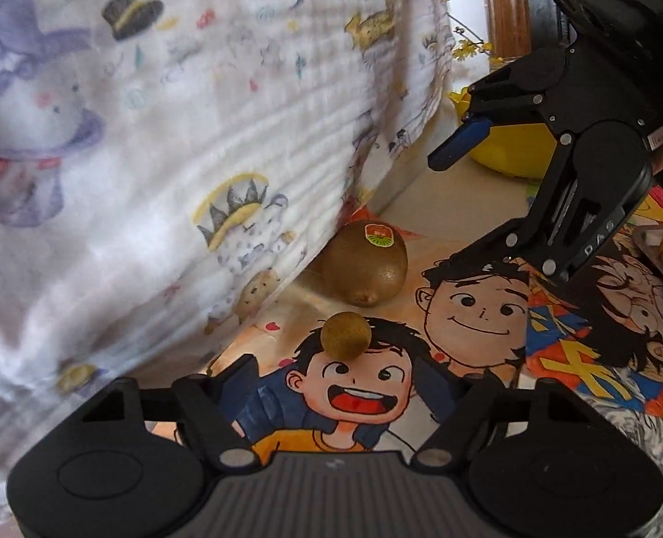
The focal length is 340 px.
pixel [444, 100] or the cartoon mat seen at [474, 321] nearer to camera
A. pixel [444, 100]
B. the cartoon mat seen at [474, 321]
B.
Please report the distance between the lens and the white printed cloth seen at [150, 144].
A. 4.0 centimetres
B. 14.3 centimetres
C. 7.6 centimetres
C.
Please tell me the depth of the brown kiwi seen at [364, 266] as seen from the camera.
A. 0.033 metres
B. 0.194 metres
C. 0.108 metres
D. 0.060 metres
B.
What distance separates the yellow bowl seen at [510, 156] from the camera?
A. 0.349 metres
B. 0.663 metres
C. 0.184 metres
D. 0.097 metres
A.
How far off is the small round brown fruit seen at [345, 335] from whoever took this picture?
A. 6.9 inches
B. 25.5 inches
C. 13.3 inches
A.
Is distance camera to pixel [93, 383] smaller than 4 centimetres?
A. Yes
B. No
B.
